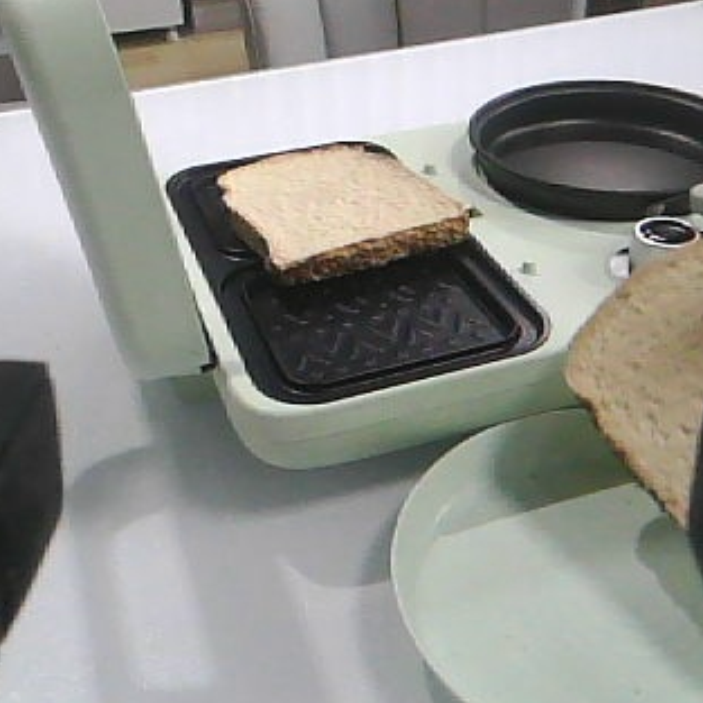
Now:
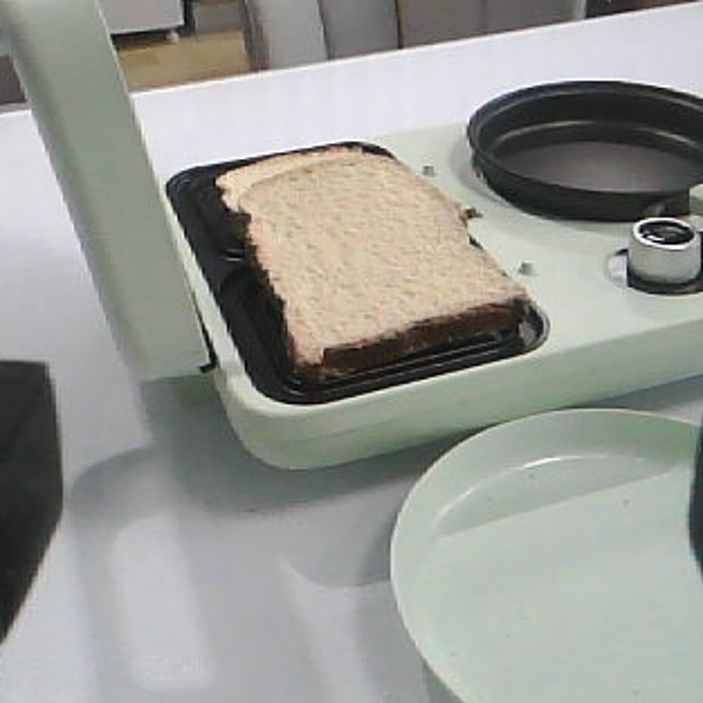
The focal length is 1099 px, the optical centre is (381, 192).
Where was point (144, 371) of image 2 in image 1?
[144, 370]
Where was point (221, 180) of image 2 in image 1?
[222, 179]
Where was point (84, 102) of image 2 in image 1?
[84, 100]
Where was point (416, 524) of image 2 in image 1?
[416, 525]
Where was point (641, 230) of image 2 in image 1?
[642, 229]
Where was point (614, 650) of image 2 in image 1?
[616, 650]
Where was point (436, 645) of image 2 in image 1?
[438, 646]
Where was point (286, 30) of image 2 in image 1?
[286, 29]
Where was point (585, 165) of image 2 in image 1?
[586, 164]
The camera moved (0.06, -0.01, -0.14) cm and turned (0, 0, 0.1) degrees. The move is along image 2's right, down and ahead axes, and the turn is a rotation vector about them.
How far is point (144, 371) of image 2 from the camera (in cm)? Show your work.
In image 1: (144, 370)
Lens distortion: small
Corrected for the turn = (144, 370) rotated by (0, 0, -0.1) degrees = (144, 370)
Parallax in y = 370 - 371 = -1 px, too small to triangulate
Depth ≈ 41.4 cm
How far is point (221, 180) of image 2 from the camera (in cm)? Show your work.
In image 1: (222, 179)
Lens distortion: small
Corrected for the turn = (222, 179) rotated by (0, 0, -0.1) degrees = (222, 179)
Parallax in x = 222 - 221 = 1 px, too small to triangulate
Depth ≈ 62.1 cm
